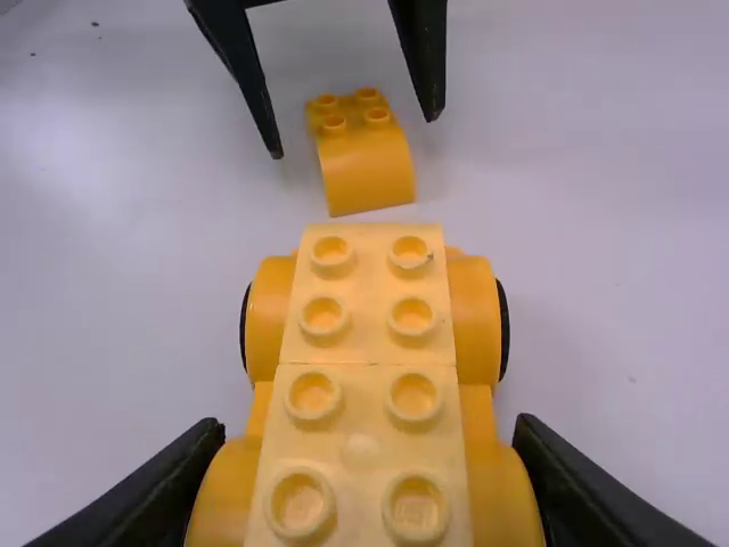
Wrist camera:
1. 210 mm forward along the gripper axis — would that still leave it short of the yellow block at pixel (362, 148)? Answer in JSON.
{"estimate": false}
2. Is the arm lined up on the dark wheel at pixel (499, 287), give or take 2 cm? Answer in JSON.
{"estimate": false}
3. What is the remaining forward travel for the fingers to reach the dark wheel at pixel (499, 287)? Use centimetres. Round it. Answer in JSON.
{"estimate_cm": 2}
